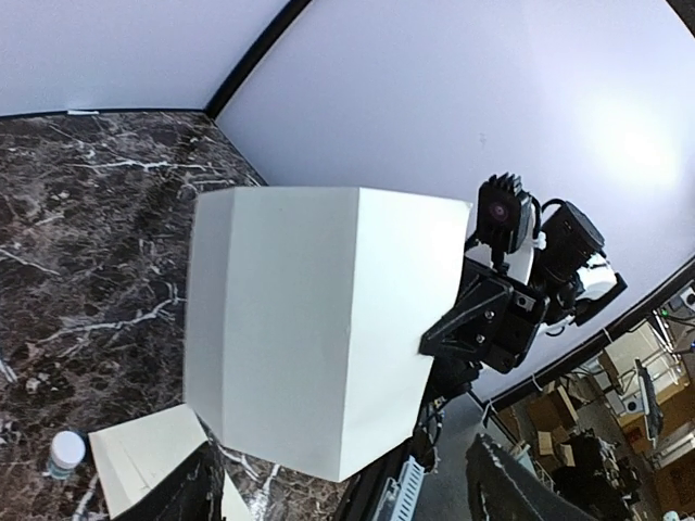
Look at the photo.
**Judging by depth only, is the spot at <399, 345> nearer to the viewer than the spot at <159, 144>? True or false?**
true

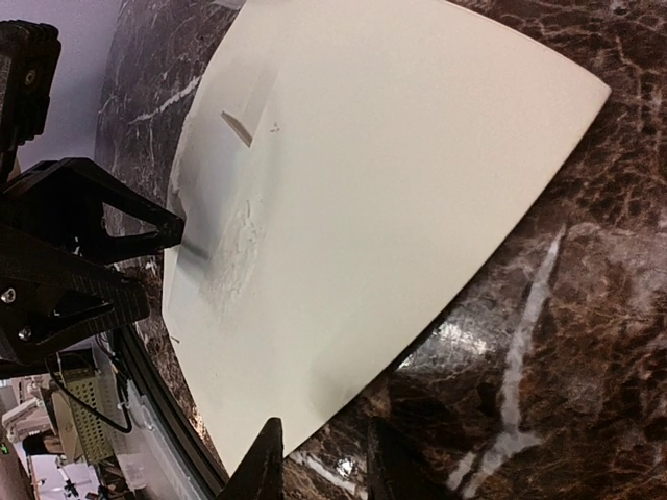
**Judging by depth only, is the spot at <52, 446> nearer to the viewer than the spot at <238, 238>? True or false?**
false

